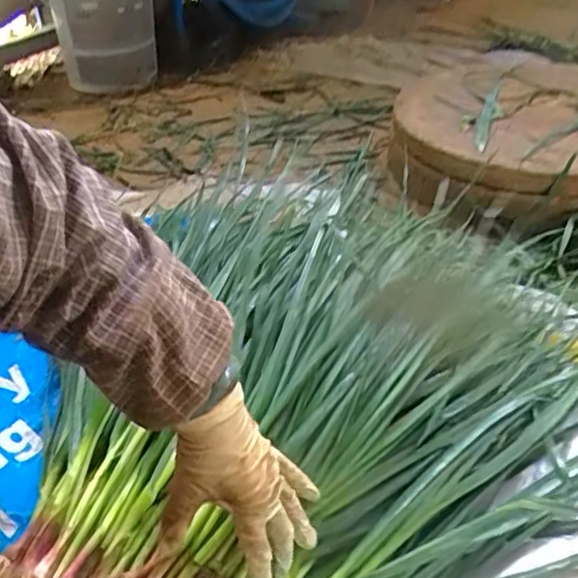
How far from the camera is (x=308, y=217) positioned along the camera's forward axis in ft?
2.68

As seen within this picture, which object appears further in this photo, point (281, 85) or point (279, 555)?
point (281, 85)

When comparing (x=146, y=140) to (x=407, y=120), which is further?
(x=146, y=140)

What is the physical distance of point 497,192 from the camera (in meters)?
1.10

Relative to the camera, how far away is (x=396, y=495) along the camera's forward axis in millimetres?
607

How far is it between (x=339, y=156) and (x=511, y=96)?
1.113 ft

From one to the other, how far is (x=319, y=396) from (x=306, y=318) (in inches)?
3.54

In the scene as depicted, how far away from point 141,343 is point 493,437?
41.3cm

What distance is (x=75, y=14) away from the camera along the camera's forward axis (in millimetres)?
1605

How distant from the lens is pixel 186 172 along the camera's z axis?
1.29 metres

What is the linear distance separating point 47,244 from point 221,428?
7.56 inches

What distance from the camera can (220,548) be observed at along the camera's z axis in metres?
0.53

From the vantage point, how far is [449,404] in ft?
2.19

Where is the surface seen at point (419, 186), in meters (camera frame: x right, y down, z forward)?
(0.226, -0.178, 1.138)

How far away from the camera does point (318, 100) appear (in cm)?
156.2

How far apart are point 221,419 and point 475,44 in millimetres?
1311

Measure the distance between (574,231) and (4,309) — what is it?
2.935ft

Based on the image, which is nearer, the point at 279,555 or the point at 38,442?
the point at 279,555

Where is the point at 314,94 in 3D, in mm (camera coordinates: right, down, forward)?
(61, -474, 1580)

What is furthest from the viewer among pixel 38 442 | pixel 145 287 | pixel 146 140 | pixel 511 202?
pixel 146 140

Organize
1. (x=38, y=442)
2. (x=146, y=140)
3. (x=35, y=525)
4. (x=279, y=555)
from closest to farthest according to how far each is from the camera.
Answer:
(x=279, y=555) < (x=35, y=525) < (x=38, y=442) < (x=146, y=140)

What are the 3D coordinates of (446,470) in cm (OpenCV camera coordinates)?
(15.1, 17.4, 63.7)

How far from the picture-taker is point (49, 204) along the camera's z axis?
0.35 meters
